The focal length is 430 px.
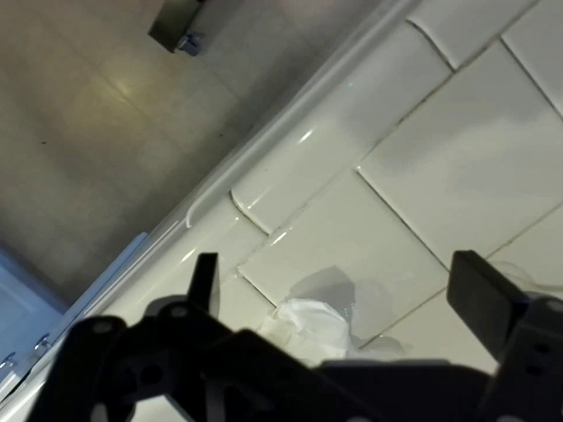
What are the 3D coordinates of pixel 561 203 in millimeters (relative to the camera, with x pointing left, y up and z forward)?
(-181, 5, 291)

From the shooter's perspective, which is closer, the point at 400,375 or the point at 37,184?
the point at 400,375

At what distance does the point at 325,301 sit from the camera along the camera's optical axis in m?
0.32

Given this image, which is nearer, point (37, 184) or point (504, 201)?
point (504, 201)

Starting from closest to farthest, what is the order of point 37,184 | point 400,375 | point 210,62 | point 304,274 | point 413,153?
point 400,375
point 413,153
point 304,274
point 210,62
point 37,184

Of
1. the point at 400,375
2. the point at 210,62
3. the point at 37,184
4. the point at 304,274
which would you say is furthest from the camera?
the point at 37,184

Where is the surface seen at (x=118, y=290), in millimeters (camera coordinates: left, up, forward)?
(134, -65, 346)

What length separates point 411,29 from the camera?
25.2 cm

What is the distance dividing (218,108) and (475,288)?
1.05 m

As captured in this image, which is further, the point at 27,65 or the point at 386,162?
the point at 27,65

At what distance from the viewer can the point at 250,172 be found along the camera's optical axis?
291mm

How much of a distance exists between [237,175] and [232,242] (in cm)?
4.9

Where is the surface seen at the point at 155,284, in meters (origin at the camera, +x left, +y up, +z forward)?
(0.096, -0.056, 0.321)

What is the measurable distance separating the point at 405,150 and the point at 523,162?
7.4cm

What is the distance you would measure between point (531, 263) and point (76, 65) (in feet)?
3.81

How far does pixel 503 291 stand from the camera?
131mm

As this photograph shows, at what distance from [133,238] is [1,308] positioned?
1.305ft

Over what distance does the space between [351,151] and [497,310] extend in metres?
0.16

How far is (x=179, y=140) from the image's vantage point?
116.5 cm

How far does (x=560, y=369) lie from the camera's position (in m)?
0.09

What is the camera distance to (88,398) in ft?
0.27

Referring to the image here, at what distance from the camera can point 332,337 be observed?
1.089 ft

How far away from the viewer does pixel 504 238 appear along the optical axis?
11.82 inches
